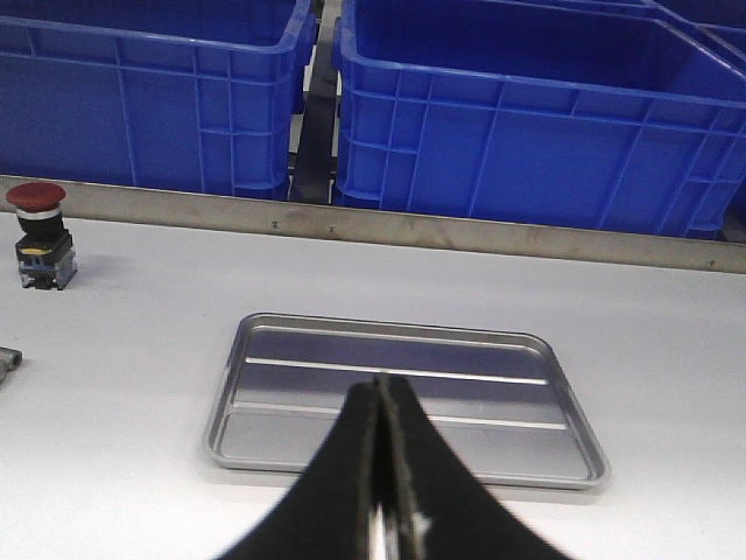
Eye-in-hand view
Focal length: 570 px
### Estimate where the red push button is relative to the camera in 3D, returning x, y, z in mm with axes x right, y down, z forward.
[-247, -50, 423]

